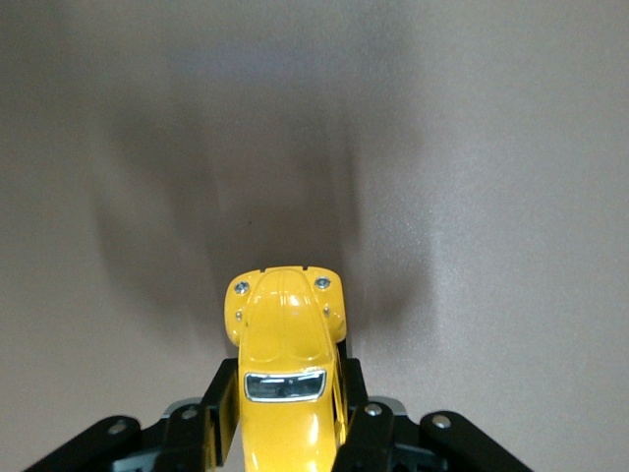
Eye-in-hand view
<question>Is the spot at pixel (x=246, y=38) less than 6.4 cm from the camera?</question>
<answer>no</answer>
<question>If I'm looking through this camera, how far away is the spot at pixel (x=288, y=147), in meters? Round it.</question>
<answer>Somewhere near 0.15 m.</answer>
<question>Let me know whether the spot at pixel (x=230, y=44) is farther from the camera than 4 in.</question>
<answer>yes</answer>
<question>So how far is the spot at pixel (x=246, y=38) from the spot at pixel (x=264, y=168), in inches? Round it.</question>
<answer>Roughly 2 in in a straight line.</answer>
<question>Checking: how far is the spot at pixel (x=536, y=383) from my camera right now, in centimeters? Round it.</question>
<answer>Roughly 16 cm.</answer>
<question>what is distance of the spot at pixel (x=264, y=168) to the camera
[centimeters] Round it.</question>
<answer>It's 15 cm away.</answer>
